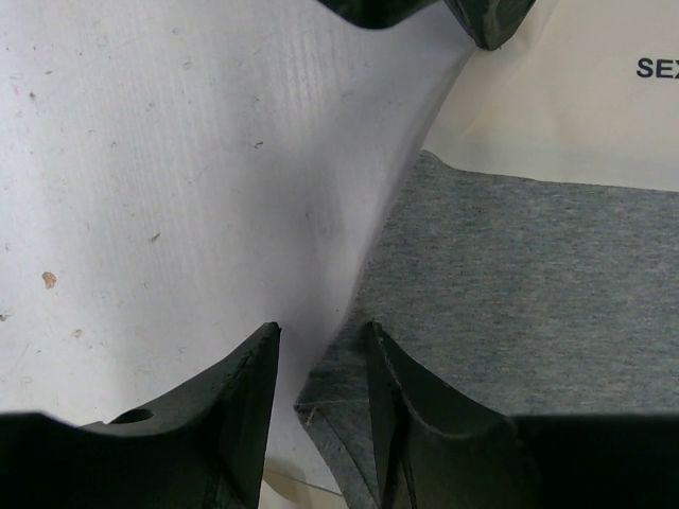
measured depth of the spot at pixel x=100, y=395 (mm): 161
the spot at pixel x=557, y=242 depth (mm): 142
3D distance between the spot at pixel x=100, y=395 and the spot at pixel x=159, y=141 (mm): 102
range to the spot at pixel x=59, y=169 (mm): 156
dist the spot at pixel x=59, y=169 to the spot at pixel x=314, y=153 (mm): 98
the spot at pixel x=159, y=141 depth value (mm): 152
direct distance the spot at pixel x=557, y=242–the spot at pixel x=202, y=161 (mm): 130
